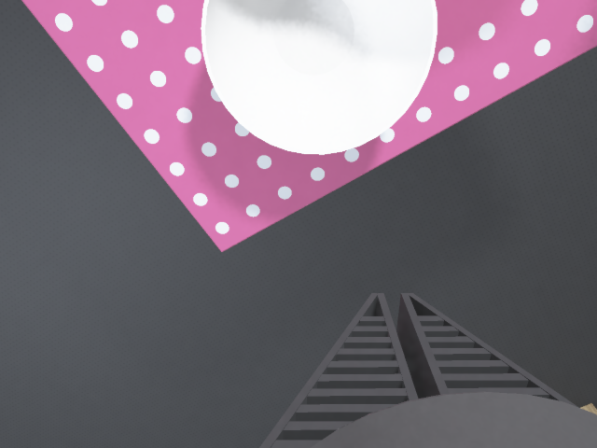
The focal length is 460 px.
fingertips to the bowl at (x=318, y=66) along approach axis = 370 mm
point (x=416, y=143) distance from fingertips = 398 mm
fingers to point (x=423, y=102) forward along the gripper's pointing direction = 378 mm
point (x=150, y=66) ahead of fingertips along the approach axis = 370 mm
